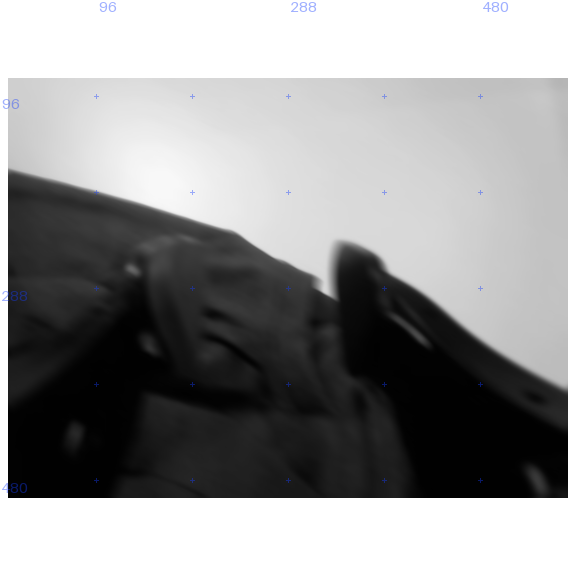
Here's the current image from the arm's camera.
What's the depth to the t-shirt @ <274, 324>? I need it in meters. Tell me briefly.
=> I'd say 0.144 m.
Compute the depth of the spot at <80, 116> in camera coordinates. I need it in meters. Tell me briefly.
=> About 0.209 m.
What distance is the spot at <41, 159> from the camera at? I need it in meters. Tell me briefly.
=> The spot at <41, 159> sits about 0.198 m away.
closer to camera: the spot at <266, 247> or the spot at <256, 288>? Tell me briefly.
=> The spot at <256, 288>, by the look of it.
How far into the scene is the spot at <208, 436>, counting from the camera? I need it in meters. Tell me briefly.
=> That's 0.146 m.
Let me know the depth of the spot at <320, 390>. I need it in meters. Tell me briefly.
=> I'd say 0.147 m.
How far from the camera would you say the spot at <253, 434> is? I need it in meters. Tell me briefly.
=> Around 0.150 m.
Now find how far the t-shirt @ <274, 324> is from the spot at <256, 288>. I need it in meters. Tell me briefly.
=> 0.020 m or so.
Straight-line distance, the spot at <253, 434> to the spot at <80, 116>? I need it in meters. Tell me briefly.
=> Approximately 0.233 m.
